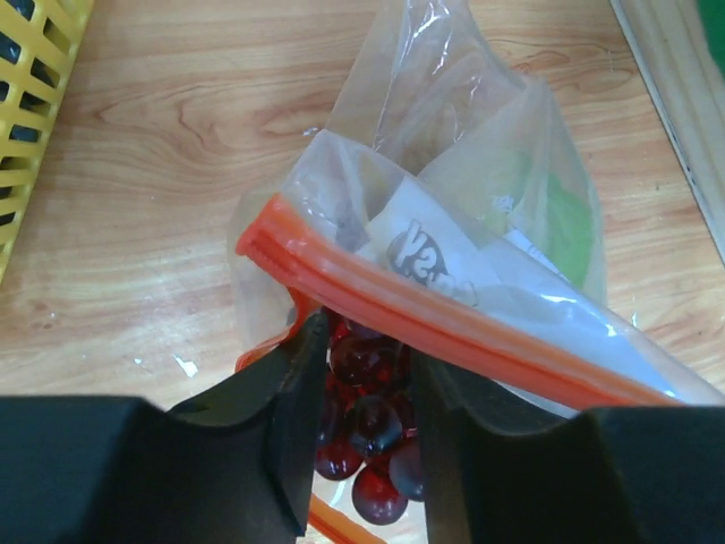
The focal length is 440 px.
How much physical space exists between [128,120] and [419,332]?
21.2cm

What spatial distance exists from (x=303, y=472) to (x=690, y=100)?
335 mm

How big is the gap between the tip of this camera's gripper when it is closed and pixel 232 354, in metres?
0.151

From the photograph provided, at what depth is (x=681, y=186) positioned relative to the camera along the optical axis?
0.334 m

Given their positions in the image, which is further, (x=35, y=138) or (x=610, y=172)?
(x=610, y=172)

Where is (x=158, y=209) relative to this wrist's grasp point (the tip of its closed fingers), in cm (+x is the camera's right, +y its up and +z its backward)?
(-11.8, 5.6, -9.7)

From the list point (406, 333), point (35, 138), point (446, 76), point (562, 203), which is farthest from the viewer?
point (562, 203)

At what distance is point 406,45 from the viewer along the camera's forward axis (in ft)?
0.855

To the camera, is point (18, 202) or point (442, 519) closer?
point (442, 519)

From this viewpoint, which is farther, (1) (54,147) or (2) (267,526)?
(1) (54,147)

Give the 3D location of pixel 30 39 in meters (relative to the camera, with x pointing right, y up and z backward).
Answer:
(-0.127, 0.089, -0.164)

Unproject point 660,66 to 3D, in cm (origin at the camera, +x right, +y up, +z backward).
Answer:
(19.4, 13.9, -29.0)

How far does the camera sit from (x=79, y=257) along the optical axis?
0.241 metres

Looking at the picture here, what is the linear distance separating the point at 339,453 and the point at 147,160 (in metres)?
0.193

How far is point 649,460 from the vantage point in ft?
0.103

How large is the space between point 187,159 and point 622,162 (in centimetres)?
29.3

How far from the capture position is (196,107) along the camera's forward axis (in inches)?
9.50

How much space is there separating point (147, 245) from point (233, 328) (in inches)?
2.69

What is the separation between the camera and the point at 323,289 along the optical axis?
0.110 meters

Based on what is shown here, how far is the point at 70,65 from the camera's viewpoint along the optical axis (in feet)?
0.696

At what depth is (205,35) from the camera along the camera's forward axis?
0.236m

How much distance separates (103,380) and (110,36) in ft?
0.617

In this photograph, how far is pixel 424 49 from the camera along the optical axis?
0.263 m

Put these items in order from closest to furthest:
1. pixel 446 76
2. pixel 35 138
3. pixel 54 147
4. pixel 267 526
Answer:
pixel 267 526 < pixel 35 138 < pixel 54 147 < pixel 446 76

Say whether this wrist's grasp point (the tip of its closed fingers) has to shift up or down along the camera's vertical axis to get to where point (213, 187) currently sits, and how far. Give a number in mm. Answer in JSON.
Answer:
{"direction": "up", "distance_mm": 69}

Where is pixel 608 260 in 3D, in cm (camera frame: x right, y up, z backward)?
(17.9, 1.2, -32.9)

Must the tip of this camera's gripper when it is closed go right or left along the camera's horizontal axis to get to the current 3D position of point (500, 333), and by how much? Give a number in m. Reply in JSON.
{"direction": "right", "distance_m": 0.033}
